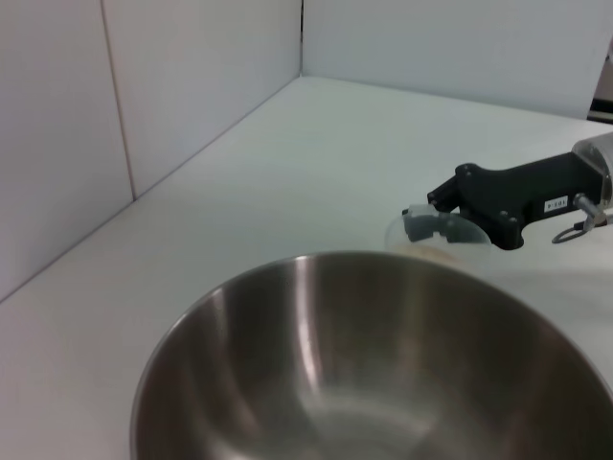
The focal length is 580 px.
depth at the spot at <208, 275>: 481 millimeters
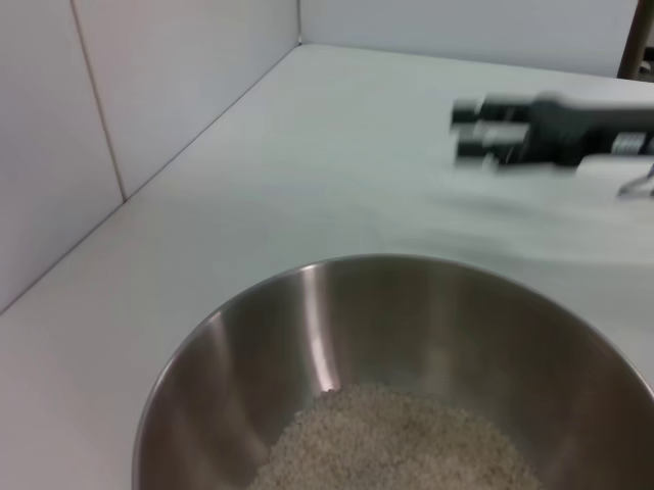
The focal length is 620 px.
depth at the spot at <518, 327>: 340 millimeters
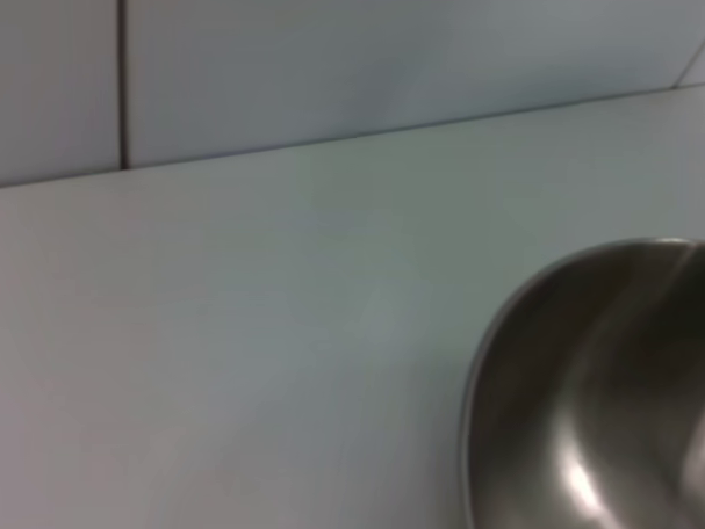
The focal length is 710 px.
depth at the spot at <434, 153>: 418 millimeters
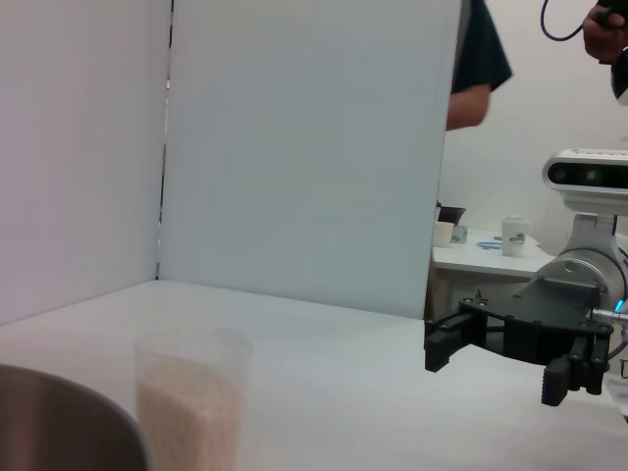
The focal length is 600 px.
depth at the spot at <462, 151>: 2171 millimeters
